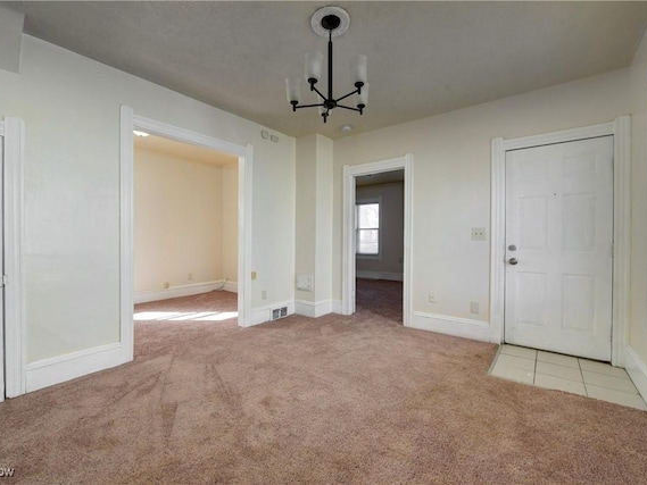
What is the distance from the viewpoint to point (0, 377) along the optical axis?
80.3 inches

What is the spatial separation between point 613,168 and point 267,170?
3.52 metres

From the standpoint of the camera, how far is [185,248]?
5.87 metres

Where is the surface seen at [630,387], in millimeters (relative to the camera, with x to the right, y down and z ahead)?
(2267, 1077, 2354)

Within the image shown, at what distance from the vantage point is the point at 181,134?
3096mm

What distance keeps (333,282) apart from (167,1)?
140 inches

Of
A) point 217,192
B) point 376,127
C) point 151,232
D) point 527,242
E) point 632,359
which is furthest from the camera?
point 217,192

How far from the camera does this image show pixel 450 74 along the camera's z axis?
2.75 meters

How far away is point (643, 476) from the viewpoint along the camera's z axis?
58.9 inches

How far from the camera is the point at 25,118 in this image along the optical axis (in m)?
2.16

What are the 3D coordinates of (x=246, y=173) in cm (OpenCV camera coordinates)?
(-96, -86, 380)

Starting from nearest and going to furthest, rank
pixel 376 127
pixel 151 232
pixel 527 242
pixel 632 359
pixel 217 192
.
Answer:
pixel 632 359 < pixel 527 242 < pixel 376 127 < pixel 151 232 < pixel 217 192

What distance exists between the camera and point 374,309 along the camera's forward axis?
15.7 ft

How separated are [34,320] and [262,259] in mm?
2269

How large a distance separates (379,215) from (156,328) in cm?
616

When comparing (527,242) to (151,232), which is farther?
(151,232)

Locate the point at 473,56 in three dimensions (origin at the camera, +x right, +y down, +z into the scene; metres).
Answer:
(1.18, -1.48, 2.48)

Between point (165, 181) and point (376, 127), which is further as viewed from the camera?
point (165, 181)

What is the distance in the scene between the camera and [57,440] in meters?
1.66

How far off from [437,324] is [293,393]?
84.3 inches

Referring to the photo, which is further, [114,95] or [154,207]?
[154,207]

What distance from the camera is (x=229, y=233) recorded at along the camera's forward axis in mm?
6398

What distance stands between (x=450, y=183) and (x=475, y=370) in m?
2.01
